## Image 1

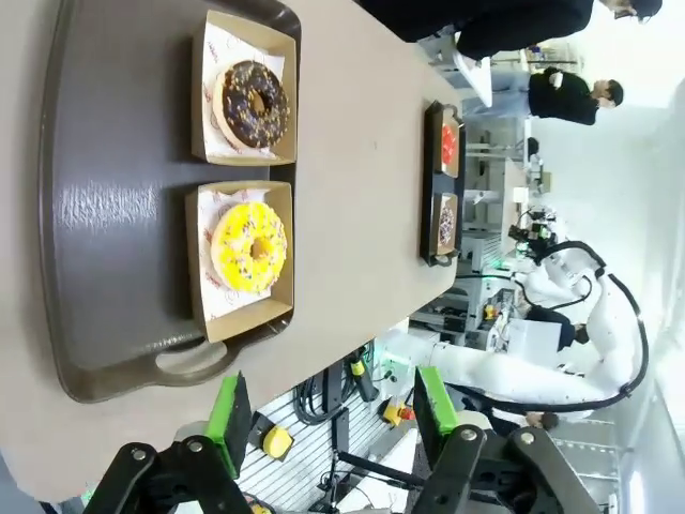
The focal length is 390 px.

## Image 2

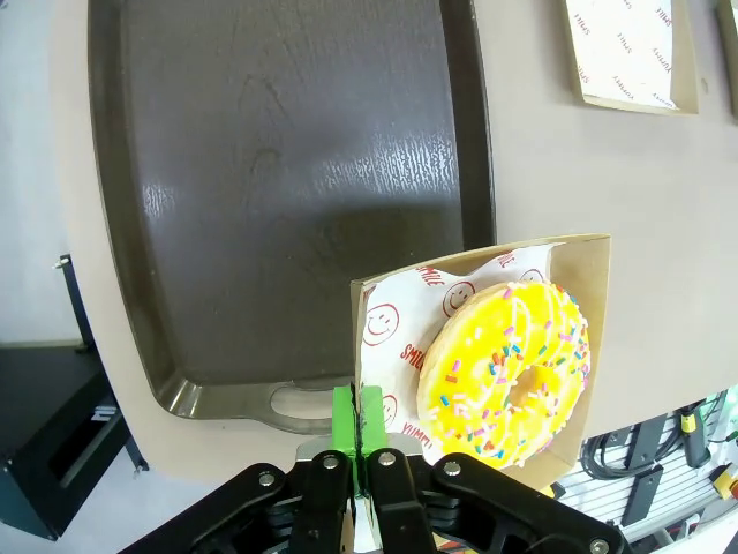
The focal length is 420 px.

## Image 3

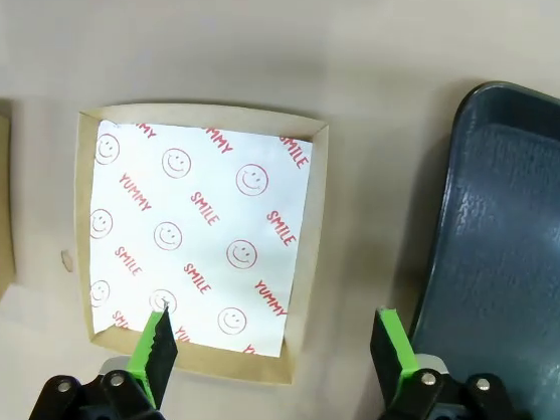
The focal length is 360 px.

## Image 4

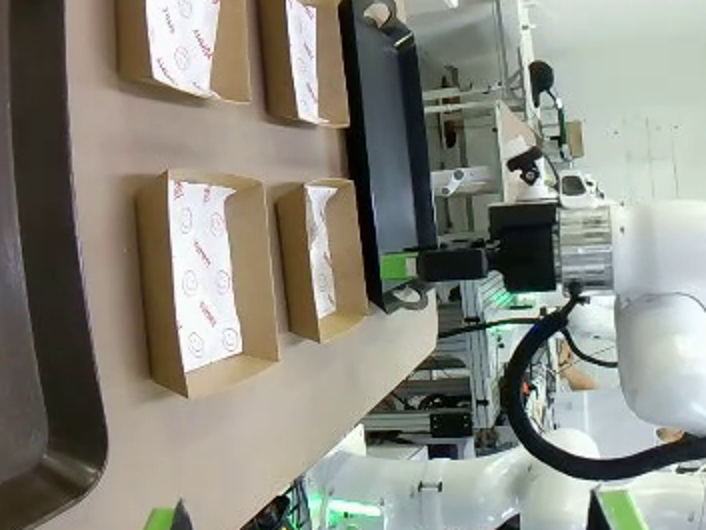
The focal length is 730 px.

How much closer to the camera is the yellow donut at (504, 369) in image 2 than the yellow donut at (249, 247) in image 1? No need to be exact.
206 millimeters
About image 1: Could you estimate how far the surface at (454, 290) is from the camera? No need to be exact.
approx. 2598 millimeters
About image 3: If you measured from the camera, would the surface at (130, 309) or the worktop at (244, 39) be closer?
the worktop at (244, 39)
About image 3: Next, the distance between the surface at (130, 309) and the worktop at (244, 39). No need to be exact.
approx. 181 millimeters
